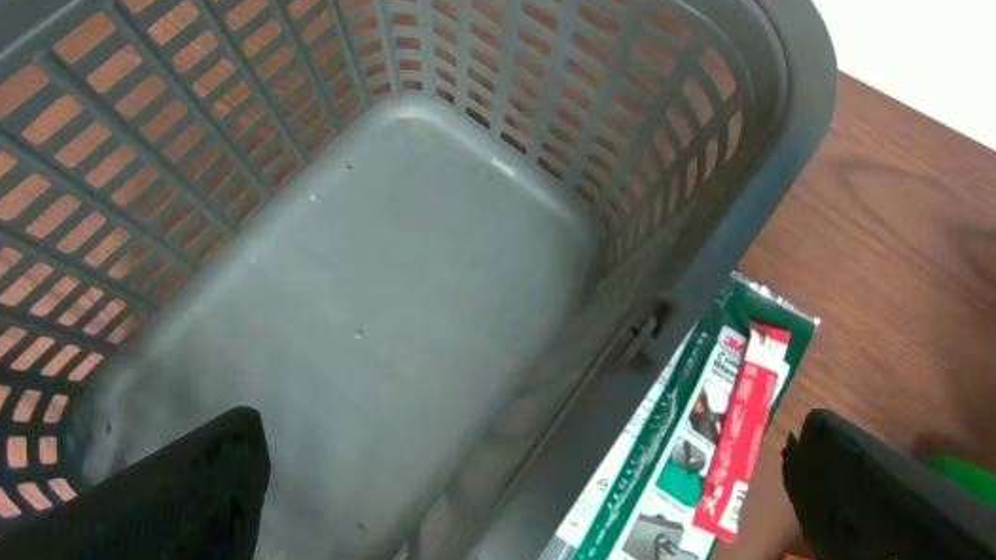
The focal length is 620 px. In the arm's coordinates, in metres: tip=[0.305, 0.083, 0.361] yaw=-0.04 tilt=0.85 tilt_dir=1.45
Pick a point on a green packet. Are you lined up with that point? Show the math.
Green packet: pixel (627, 525)
Where the gripper would land if lowered vertically: (476, 469)
Gap right in the image ≈ 0.103 m
Gap up in the image ≈ -0.035 m
Image right, in the arm's axes = (cos(yaw), sin(yaw)) = (cos(-0.04), sin(-0.04)) = (0.999, -0.040)
Image up, in the arm's axes = (-sin(yaw), cos(yaw)) = (0.040, 0.999)
Move = gap right × image right + gap up × image up = 0.103 × (0.999, -0.040) + (-0.035) × (0.040, 0.999) = (0.101, -0.039) m
Target = tip + move = (0.305, 0.083) + (0.101, -0.039) = (0.406, 0.044) m
Distance to move = √(0.101² + (-0.039)²) = 0.108 m
Lined up (within 0.02 m)? 0.108 ≥ 0.02, so no
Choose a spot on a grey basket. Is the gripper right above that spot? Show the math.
Grey basket: pixel (366, 142)
Where the gripper would land if lowered vertically: (476, 469)
Gap right in the image ≈ -0.098 m
Gap up in the image ≈ 0.244 m
Image right, in the arm's axes = (cos(yaw), sin(yaw)) = (cos(-0.04), sin(-0.04)) = (0.999, -0.040)
Image up, in the arm's axes = (-sin(yaw), cos(yaw)) = (0.040, 0.999)
Move = gap right × image right + gap up × image up = -0.098 × (0.999, -0.040) + 0.244 × (0.040, 0.999) = (-0.088, 0.248) m
Target = tip + move = (0.305, 0.083) + (-0.088, 0.248) = (0.217, 0.331) m
Distance to move = √((-0.088)² + 0.248²) = 0.263 m
Lined up (within 0.02 m)? 0.263 ≥ 0.02, so no
